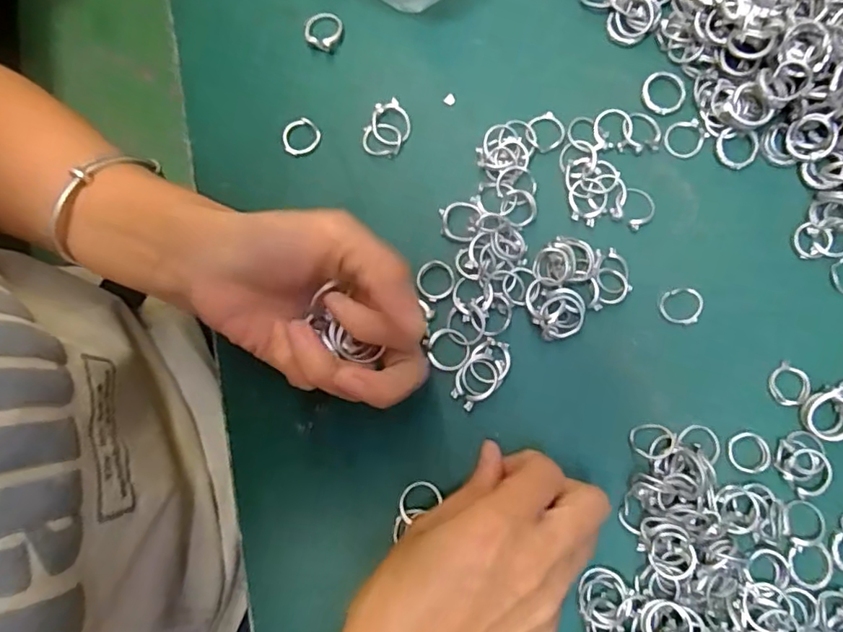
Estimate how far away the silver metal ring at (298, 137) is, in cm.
31.4
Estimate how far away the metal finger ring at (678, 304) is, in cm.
29.7
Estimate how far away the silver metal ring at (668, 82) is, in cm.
31.9
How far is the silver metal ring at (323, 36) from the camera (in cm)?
32.6
